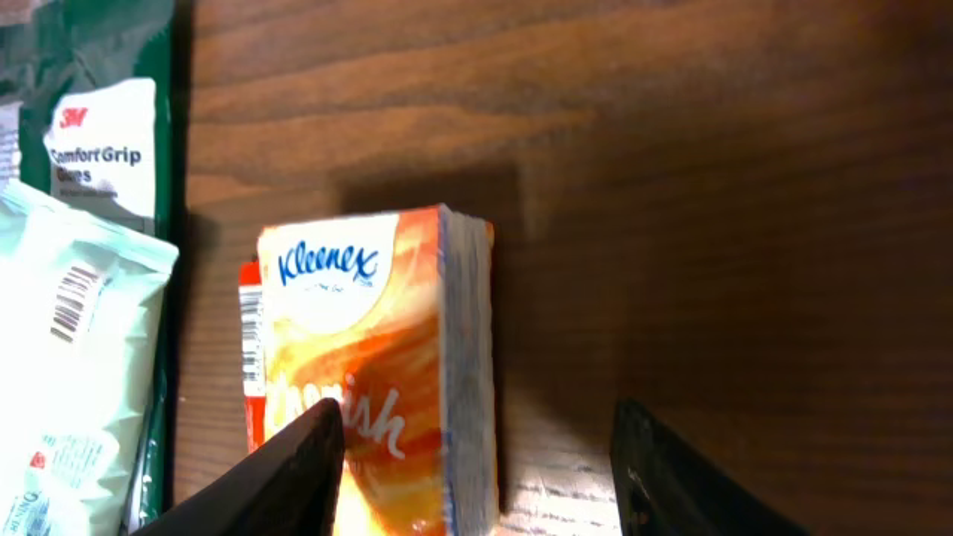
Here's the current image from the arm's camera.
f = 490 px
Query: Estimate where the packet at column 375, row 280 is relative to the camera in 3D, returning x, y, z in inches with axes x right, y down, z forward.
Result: [-0.7, 0.1, 3.7]
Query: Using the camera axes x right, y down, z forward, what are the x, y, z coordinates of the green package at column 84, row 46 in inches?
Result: [-5.9, -3.3, 7.3]
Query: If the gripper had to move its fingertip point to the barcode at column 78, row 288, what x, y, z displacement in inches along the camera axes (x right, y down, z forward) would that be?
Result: [-4.9, -1.1, 2.2]
